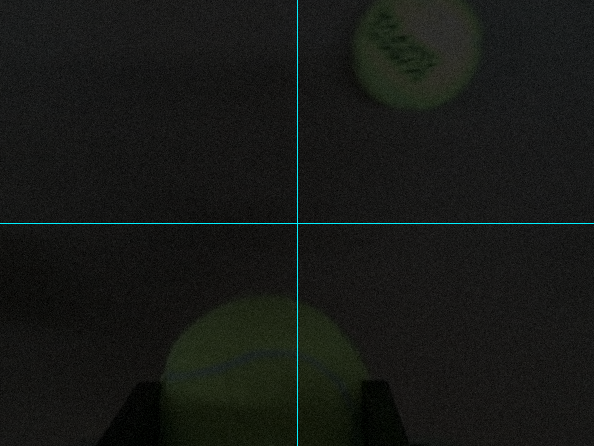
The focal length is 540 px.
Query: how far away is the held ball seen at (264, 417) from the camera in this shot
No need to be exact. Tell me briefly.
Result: Around 143 mm.
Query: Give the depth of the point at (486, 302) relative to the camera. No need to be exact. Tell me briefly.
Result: I'd say 378 mm.
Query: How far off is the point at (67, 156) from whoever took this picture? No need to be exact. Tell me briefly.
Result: The depth is 385 mm.
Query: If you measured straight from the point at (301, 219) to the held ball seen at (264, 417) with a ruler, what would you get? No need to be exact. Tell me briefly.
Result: Best guess: 240 mm.
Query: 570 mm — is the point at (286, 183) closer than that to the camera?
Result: Yes.
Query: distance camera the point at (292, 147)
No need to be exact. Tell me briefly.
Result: The camera is 362 mm from the point at (292, 147).
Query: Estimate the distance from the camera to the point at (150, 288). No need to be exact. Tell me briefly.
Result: About 410 mm.
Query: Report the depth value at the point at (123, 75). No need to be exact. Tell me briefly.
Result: Close to 361 mm.
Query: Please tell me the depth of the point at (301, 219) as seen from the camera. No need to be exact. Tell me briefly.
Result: Its depth is about 377 mm.
